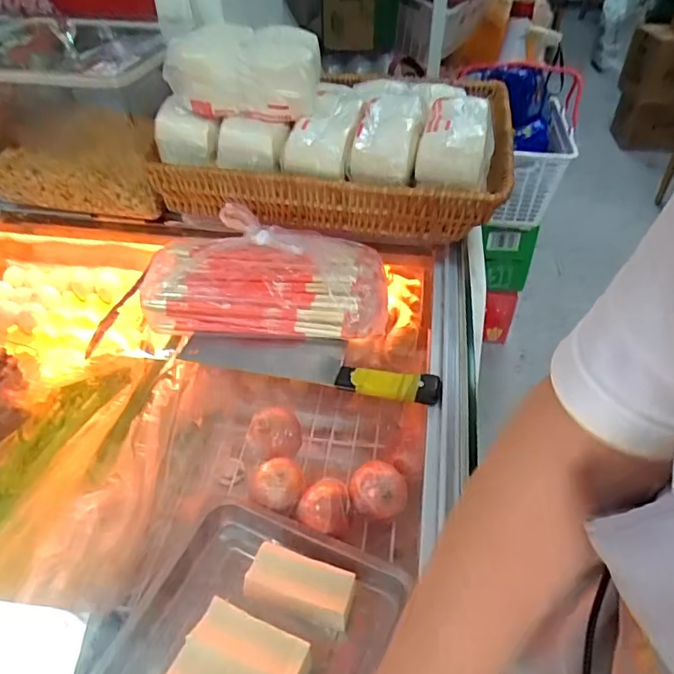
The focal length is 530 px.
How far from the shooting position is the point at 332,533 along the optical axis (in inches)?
25.41

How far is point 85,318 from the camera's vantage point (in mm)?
913

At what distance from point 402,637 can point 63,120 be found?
771 millimetres

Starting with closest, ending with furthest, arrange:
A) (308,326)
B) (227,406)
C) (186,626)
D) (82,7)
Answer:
(308,326)
(186,626)
(227,406)
(82,7)

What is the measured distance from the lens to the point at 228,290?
1.883 ft

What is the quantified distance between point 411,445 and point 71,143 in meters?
0.641

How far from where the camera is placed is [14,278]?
3.141 ft

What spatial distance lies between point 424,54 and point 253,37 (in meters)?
0.692

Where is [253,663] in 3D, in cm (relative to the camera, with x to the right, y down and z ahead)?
(-8.4, 33.1, 53.4)

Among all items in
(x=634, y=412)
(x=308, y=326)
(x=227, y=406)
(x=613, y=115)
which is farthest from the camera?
(x=613, y=115)

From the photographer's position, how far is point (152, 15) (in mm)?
805

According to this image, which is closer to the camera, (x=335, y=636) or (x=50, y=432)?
(x=335, y=636)

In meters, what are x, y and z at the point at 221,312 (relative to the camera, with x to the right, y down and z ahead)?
(-0.123, -0.026, 0.561)

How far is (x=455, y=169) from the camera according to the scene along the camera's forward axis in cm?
54.8

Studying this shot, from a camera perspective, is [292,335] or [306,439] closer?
[292,335]

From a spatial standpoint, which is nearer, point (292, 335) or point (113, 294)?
point (292, 335)

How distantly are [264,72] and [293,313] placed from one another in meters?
0.247

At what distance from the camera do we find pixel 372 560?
0.621m

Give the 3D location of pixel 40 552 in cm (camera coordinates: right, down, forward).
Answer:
(-30.0, 21.8, 53.1)

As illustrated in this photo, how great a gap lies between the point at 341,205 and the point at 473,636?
443 mm

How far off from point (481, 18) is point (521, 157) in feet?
1.127

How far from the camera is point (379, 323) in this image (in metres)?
0.580

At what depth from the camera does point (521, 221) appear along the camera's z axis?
125.9 cm
